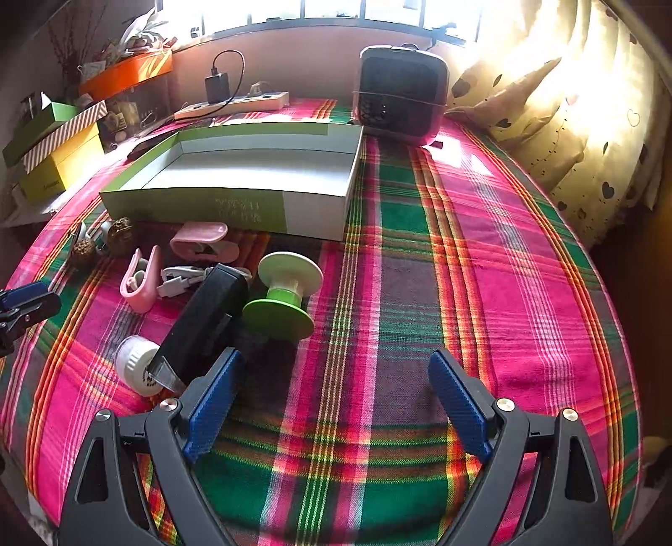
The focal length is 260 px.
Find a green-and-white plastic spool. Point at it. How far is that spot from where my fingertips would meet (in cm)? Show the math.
Where the fingertips would meet: pixel (336, 353), depth ≈ 12.9 cm
Green-and-white plastic spool: pixel (292, 277), depth ≈ 12.1 cm
Forward = object depth − fingertip depth = 12.1 − 12.9 = -0.8 cm
Right of the fingertips ≈ -2.0 cm
Down from the fingertips ≈ -3.9 cm
Total distance = √(forward² + right² + down²) = √((-0.8)² + (-2.0)² + (-3.9)²) = 4.5 cm
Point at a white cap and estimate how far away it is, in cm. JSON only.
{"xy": [136, 351], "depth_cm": 8.8}
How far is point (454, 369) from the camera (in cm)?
8.9
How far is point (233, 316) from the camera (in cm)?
11.8
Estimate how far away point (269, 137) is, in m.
0.253
